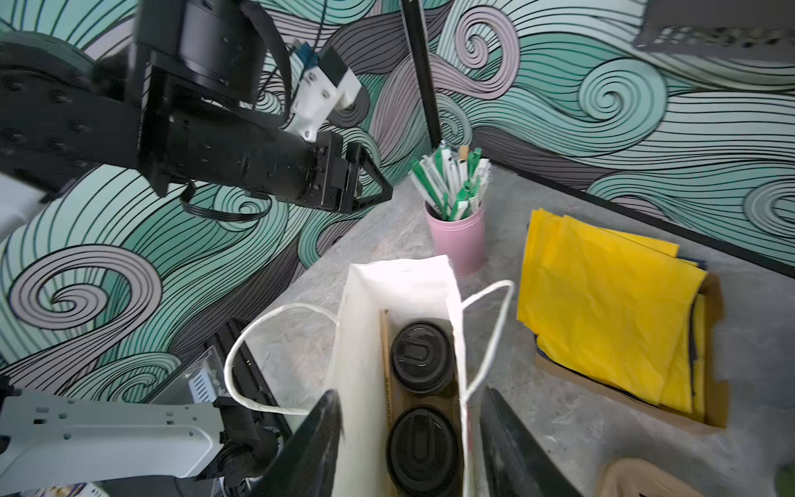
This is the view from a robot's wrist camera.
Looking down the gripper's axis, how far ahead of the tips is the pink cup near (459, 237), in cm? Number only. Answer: 38.2
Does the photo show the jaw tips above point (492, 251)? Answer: No
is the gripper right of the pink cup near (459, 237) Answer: No
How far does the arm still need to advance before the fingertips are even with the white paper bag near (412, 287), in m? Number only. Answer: 0.222
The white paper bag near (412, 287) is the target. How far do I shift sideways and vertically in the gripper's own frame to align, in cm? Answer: right: 0.8 / down: 11.0
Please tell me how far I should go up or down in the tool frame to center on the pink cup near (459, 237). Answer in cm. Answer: down: 12.3
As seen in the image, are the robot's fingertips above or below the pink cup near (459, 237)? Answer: Below
